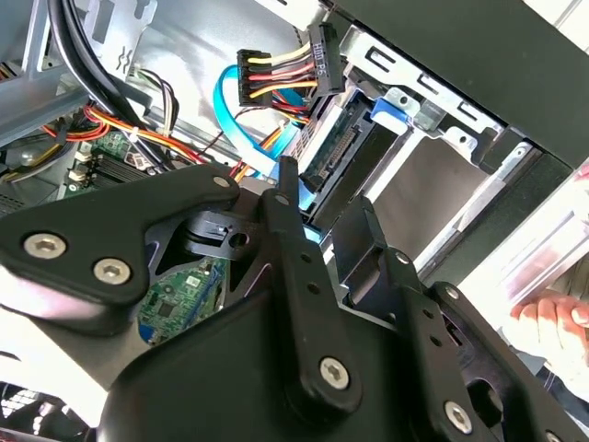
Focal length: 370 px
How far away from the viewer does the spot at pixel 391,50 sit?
approx. 14.1 cm
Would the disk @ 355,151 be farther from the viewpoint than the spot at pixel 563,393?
no
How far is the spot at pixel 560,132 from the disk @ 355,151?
approx. 8.7 cm
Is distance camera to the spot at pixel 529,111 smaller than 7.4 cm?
no
